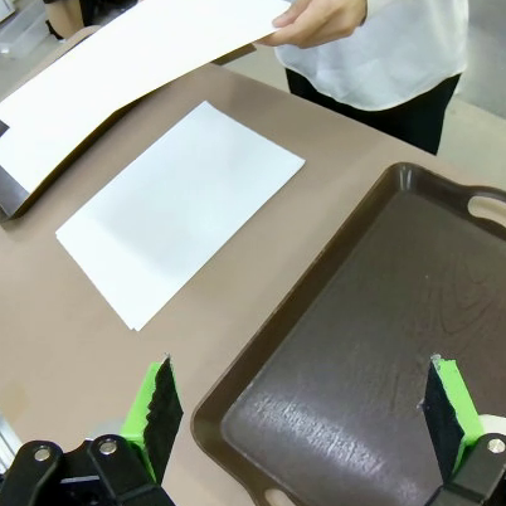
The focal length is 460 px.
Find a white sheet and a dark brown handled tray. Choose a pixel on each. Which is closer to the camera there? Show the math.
White sheet: pixel (150, 229), depth ≈ 58.8 cm
Dark brown handled tray: pixel (312, 418), depth ≈ 42.5 cm
Depths: 42.5 < 58.8
Closer to the camera: dark brown handled tray
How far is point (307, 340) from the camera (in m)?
0.47
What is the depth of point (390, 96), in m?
0.63
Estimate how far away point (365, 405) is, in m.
0.42
